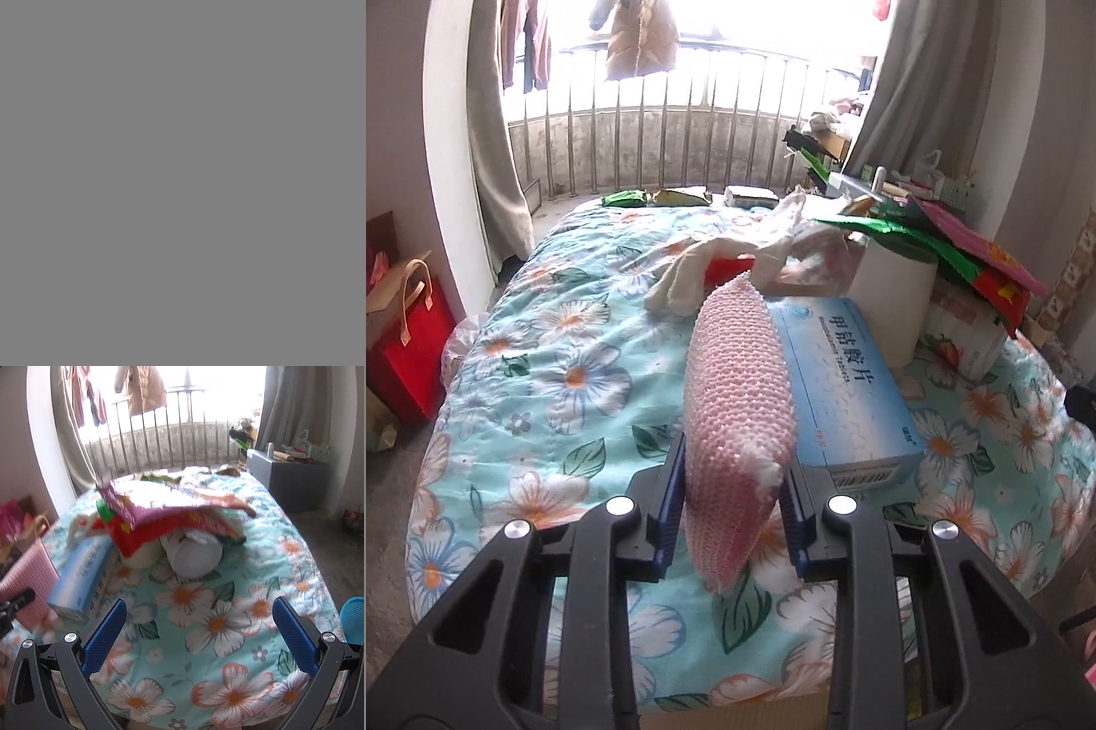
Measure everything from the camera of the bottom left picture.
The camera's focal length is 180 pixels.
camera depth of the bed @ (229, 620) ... 17.9 cm
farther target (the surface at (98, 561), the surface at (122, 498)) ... the surface at (98, 561)
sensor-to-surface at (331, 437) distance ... 84.4 cm
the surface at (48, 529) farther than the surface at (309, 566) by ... 69.7 cm
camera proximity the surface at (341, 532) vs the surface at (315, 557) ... the surface at (315, 557)
